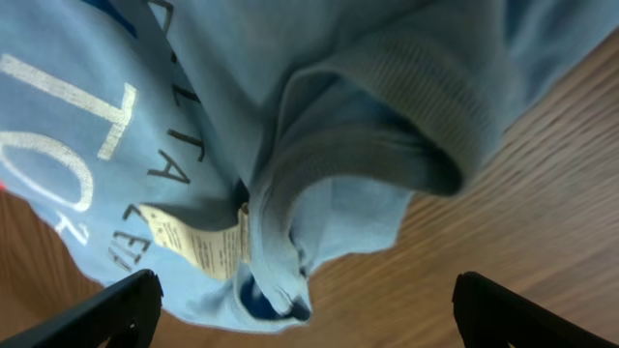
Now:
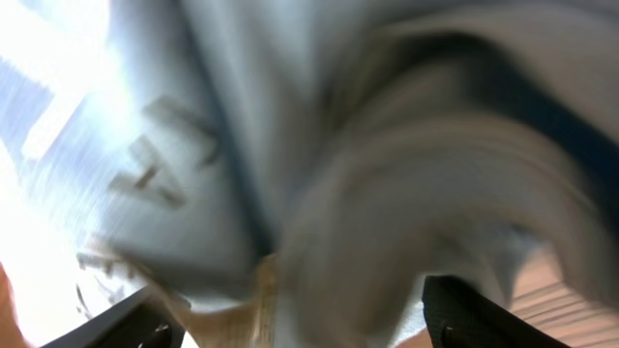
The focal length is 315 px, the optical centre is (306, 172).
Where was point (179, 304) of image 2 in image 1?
on the gripper
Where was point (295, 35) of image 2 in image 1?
out of view
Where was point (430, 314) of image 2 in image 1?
on the gripper
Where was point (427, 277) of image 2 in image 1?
on the gripper
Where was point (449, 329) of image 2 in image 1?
on the gripper
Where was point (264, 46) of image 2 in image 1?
out of view
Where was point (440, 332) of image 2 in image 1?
on the gripper
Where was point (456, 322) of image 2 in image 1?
on the gripper
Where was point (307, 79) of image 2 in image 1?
out of view
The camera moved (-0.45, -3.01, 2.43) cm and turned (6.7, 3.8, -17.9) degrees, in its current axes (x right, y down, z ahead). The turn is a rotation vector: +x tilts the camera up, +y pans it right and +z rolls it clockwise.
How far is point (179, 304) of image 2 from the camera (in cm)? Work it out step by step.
Same point in image 1: it moves with the camera, so can't triangulate
Estimated depth: about 8.8 cm
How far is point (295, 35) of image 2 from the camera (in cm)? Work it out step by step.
Same point in image 1: out of view, so can't triangulate
Estimated depth: about 8.7 cm
